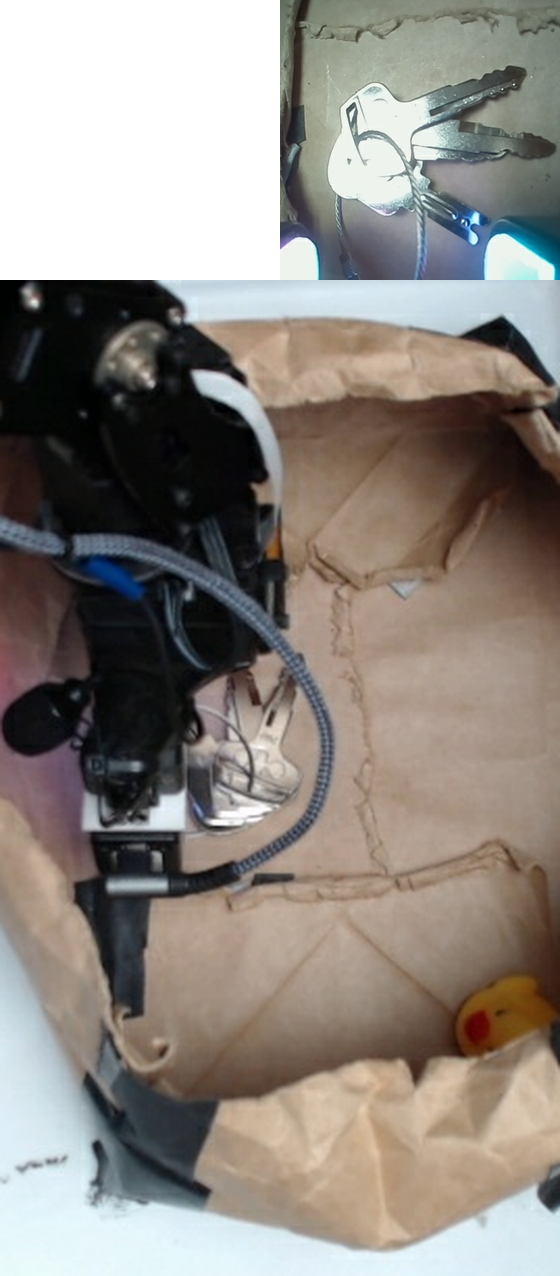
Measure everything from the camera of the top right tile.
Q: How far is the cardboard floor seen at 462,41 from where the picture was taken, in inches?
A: 3.0 inches.
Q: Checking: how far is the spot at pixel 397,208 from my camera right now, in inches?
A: 3.0 inches.
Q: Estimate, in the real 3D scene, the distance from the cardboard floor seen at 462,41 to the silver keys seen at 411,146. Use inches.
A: 1.4 inches.
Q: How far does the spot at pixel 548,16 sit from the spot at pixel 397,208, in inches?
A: 2.9 inches.
